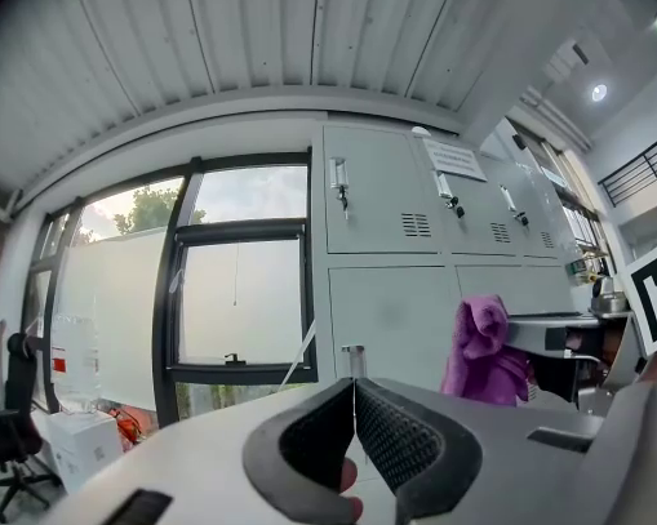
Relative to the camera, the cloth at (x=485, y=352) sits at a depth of 13.2 centimeters.
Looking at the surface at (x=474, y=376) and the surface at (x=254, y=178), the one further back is the surface at (x=254, y=178).
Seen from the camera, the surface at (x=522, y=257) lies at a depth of 41.7 centimeters.
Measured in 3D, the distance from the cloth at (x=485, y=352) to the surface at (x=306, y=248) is 104.8 centimeters.
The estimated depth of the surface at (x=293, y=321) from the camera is 100.5 centimeters.
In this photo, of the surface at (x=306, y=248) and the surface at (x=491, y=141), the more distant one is the surface at (x=491, y=141).
